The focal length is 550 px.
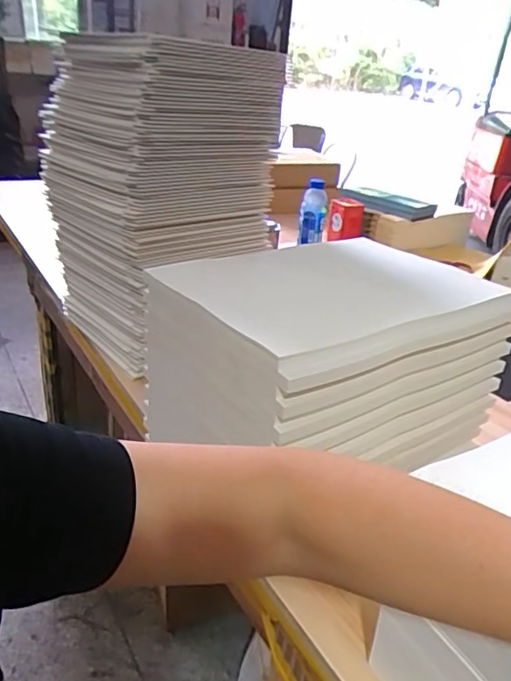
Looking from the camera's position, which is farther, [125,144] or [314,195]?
[314,195]

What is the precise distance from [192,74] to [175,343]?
372 millimetres

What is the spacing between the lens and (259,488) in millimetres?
317

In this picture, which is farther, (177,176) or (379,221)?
(379,221)

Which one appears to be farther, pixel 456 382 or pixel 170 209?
pixel 170 209

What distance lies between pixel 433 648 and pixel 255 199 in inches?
27.16

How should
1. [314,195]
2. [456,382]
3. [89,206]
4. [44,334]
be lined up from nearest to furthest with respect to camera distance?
[456,382] → [89,206] → [314,195] → [44,334]

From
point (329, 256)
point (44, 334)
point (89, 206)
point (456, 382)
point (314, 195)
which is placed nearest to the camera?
point (456, 382)

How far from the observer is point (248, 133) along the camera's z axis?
85.0cm

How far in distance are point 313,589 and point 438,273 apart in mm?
408

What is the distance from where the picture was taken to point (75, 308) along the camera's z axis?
1.018 m

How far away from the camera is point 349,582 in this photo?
0.318 meters

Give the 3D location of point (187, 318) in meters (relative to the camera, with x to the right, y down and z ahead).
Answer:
(-0.073, -0.024, 0.584)

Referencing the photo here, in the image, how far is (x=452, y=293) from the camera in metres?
0.645

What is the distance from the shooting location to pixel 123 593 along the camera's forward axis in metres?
1.428

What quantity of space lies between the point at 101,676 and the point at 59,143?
114.1 cm

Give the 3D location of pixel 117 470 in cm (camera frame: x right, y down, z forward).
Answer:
(-7.4, 7.0, 29.3)

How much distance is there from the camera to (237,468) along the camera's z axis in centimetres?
32.3

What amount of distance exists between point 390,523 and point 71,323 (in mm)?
882

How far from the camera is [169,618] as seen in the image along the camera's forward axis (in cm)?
138.9

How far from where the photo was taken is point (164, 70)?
28.28 inches

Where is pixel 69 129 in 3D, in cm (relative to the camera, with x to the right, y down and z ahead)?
(-29.3, -33.3, 85.9)

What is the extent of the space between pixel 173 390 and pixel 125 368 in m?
0.274
